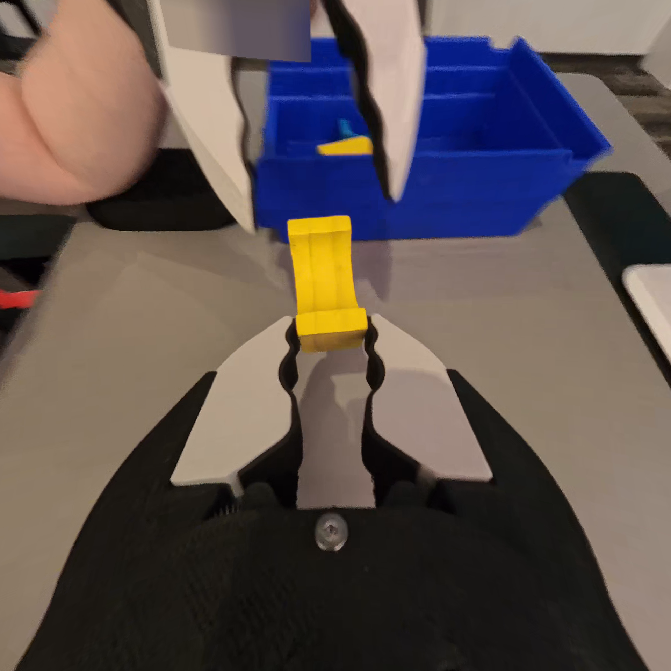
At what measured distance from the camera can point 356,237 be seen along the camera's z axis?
0.303 m

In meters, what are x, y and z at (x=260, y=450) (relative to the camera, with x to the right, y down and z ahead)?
(-0.018, 0.028, 0.069)

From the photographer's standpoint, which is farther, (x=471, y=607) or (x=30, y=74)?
(x=30, y=74)

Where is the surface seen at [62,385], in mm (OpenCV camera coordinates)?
(-226, 42, 233)

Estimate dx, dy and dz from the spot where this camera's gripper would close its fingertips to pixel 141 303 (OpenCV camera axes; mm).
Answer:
(-185, -24, 125)

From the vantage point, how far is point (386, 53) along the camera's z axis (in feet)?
0.347

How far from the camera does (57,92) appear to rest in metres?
0.231

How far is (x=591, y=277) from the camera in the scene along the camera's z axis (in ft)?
0.968

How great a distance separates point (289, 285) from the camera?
11.16 inches

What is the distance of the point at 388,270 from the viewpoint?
29.5 centimetres

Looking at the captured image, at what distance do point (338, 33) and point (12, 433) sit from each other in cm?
33.2

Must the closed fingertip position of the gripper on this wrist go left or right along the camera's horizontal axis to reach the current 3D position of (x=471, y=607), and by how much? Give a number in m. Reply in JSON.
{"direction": "right", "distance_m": 0.022}

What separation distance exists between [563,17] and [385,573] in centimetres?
339.9

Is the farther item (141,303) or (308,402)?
(141,303)

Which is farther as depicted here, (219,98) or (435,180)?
(435,180)

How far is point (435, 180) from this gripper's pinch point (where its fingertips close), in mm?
178

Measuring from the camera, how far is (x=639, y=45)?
6.977 feet

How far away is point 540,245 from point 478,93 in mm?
215

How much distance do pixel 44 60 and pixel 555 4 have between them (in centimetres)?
318.5

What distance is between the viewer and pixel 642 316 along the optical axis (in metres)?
0.276

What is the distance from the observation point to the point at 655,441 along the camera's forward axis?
22.3cm

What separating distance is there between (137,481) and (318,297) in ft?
0.330

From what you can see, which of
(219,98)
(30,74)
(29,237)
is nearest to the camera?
(219,98)

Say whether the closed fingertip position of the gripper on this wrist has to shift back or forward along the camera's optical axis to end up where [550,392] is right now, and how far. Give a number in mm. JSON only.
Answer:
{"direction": "forward", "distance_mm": 94}

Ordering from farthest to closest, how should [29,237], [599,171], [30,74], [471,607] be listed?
[29,237] → [599,171] → [30,74] → [471,607]

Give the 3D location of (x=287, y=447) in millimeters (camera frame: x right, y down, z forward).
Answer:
(-12, 28, 71)

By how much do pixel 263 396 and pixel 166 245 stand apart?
295 millimetres
